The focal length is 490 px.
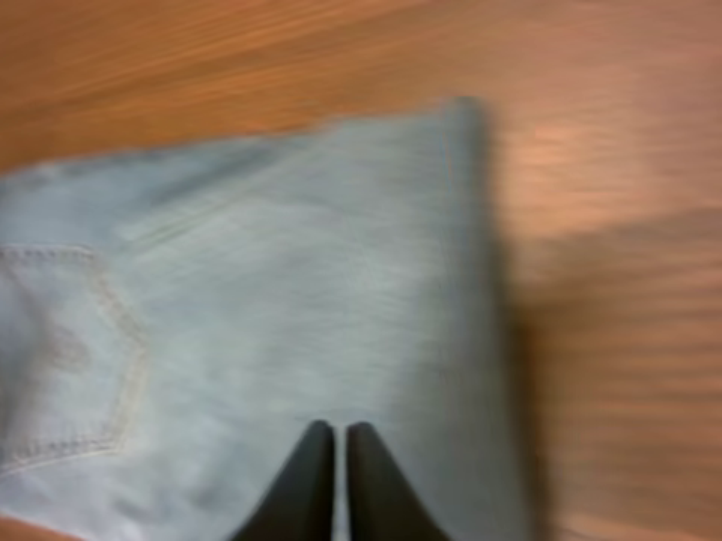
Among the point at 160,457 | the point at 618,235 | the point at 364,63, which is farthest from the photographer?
the point at 160,457

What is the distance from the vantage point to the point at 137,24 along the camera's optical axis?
264mm

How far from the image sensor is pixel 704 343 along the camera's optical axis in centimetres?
17.9

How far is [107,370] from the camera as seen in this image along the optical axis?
28.2cm

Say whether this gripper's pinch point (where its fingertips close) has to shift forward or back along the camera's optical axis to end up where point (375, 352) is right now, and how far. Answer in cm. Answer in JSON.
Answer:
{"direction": "forward", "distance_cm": 12.8}

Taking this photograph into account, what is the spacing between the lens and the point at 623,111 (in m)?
0.185

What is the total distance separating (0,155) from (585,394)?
368 mm

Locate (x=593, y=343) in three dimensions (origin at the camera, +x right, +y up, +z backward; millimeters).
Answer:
(90, -28, -192)

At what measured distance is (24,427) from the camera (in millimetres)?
312

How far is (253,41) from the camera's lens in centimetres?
23.9

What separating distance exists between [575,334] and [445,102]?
0.108 m

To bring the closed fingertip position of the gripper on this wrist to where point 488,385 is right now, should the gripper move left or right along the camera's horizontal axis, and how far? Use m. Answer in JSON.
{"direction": "right", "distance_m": 0.057}

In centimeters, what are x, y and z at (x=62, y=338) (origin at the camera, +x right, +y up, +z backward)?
(-18.7, -4.3, -29.5)

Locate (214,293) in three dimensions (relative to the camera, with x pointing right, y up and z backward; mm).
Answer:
(-77, -12, -253)

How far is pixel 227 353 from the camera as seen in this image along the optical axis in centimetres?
25.2

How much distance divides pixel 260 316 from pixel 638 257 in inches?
6.56

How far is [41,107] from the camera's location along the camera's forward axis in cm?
29.4

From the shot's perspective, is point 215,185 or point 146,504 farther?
point 146,504

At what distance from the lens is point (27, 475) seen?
1.025 ft

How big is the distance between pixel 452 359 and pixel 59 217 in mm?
250

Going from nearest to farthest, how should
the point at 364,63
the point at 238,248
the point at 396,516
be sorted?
the point at 396,516
the point at 364,63
the point at 238,248

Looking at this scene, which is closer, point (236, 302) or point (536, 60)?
point (536, 60)

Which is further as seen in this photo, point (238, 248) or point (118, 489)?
point (118, 489)

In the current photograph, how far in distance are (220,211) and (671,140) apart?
198 mm

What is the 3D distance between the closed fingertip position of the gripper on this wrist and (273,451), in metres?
0.164

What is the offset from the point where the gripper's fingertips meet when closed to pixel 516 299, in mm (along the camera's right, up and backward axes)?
(68, 23, -106)

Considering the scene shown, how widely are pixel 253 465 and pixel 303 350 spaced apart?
0.068 m
